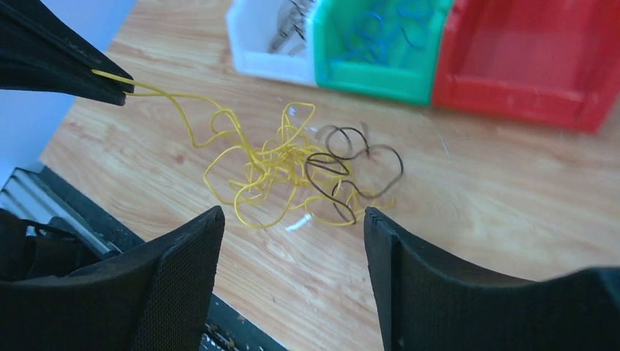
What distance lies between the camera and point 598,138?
0.814 feet

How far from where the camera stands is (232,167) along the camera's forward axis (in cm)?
38.9

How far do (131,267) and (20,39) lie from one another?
0.361 feet

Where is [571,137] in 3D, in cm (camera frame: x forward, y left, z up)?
(25.6, -21.7, 3.0)

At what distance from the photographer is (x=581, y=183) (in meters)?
0.243

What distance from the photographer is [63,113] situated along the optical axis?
0.623 m

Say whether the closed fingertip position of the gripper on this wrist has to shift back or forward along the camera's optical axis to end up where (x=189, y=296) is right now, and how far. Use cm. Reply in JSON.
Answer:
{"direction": "back", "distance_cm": 4.5}

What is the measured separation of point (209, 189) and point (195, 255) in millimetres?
295

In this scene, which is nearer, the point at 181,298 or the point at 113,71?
the point at 181,298

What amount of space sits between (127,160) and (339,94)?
1.112ft

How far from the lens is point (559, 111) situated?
0.764 feet

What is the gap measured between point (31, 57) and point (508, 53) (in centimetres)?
35.4

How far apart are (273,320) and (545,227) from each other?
0.817 feet

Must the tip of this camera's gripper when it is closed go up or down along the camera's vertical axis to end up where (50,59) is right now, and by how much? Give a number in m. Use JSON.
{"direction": "up", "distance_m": 0.067}

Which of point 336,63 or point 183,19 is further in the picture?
point 183,19

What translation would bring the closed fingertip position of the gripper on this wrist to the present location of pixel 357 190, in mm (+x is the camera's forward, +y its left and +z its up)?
(165, -56, 3)

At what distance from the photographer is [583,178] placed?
24.3cm

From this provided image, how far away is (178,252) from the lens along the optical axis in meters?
0.094

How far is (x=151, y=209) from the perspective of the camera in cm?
42.1

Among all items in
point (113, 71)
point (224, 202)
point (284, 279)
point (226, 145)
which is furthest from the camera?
point (226, 145)

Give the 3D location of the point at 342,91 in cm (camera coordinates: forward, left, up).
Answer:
(33.0, -3.7, 8.7)

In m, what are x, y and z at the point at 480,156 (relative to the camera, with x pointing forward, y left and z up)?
(0.278, -0.155, 0.015)

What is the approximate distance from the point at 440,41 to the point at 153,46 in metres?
0.499

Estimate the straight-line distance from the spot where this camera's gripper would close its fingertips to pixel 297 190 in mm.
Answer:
193

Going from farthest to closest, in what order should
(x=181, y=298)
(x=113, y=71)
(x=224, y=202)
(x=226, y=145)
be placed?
(x=226, y=145), (x=224, y=202), (x=113, y=71), (x=181, y=298)

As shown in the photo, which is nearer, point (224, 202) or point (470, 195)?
point (470, 195)

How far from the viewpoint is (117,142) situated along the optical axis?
0.501m
